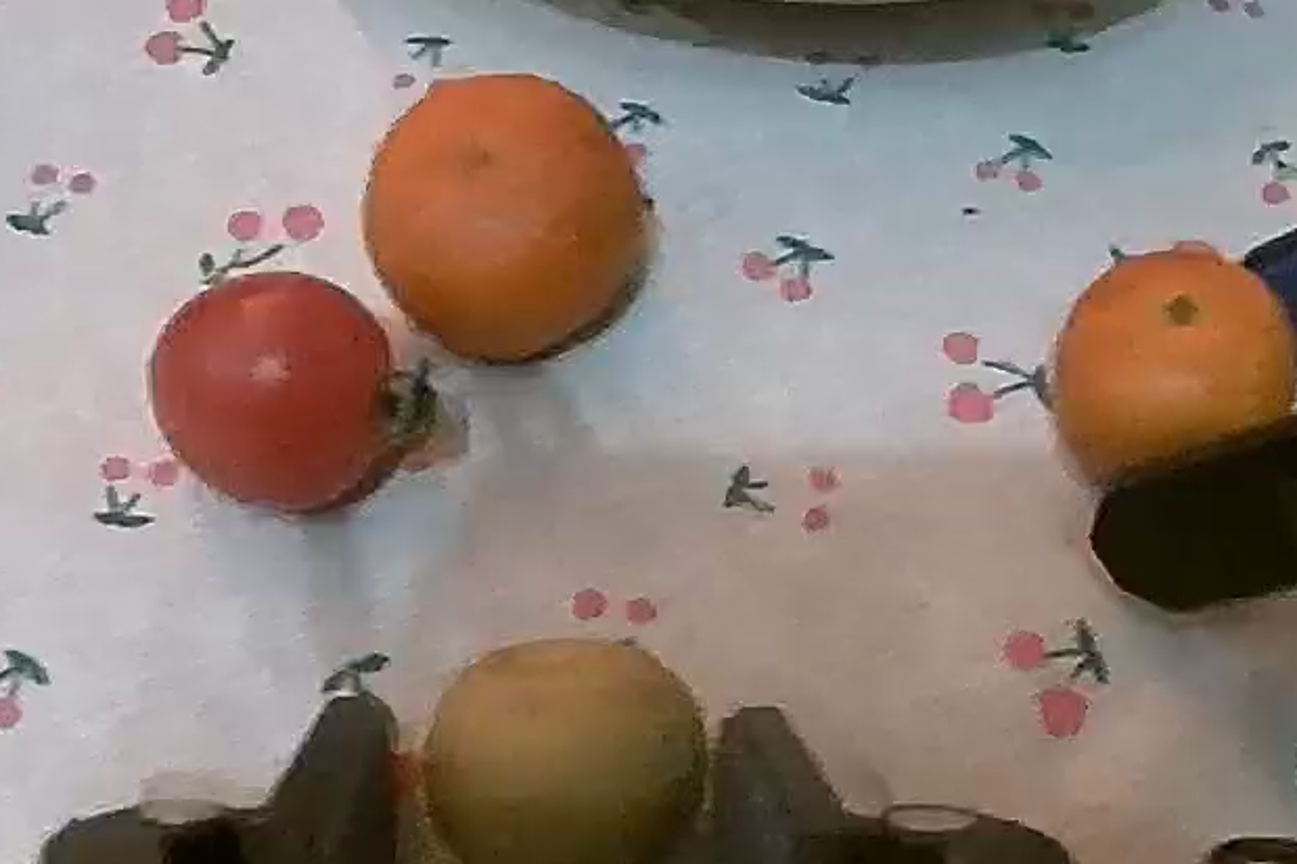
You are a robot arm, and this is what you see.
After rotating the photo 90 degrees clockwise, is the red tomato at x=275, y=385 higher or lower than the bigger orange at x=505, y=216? higher
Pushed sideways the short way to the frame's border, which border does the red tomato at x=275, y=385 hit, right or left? left
